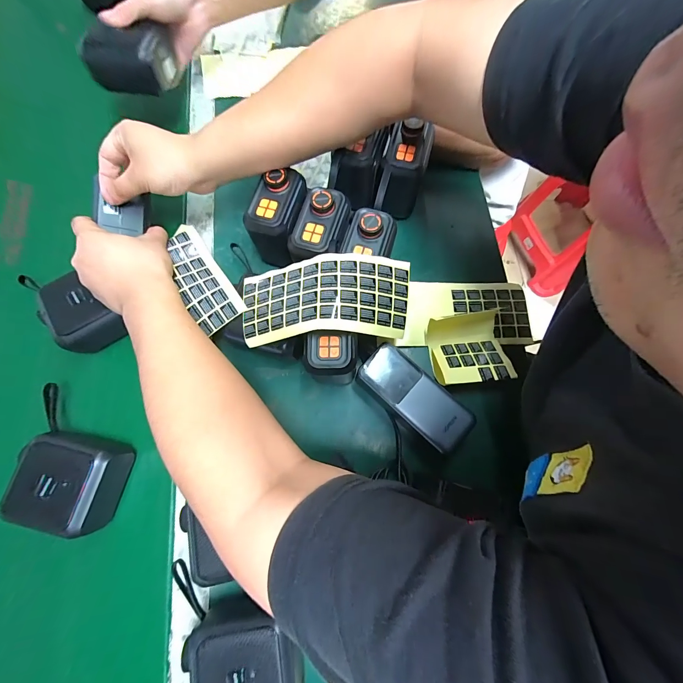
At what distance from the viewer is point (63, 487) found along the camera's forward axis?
0.318m

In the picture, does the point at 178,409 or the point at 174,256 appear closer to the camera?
the point at 178,409

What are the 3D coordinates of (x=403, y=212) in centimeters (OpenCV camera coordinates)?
(8.5, -17.6, 42.7)

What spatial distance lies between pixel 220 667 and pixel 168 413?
0.236 m

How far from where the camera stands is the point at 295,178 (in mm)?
363

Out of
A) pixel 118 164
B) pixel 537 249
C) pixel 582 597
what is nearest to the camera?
pixel 582 597

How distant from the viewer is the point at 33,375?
33.96 inches

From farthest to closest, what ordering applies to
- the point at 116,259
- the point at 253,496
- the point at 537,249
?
the point at 537,249 > the point at 116,259 > the point at 253,496

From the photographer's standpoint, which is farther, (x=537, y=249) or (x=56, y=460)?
(x=537, y=249)

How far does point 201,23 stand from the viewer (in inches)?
17.47

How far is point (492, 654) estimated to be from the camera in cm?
10.5

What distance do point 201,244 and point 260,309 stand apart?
0.124 meters

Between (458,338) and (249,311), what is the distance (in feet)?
0.839

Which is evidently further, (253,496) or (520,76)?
(520,76)

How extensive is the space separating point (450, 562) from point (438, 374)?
24.8 centimetres

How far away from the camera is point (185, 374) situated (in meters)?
0.231

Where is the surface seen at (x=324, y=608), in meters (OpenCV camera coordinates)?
(-0.007, 0.124, 0.143)

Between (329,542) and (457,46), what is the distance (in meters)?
0.375

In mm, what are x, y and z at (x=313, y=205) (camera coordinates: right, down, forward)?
(-30, -149, 343)

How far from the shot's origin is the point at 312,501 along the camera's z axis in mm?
176

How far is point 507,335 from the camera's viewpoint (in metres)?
0.397

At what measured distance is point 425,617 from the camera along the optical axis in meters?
0.121

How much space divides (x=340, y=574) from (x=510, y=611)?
0.071 m
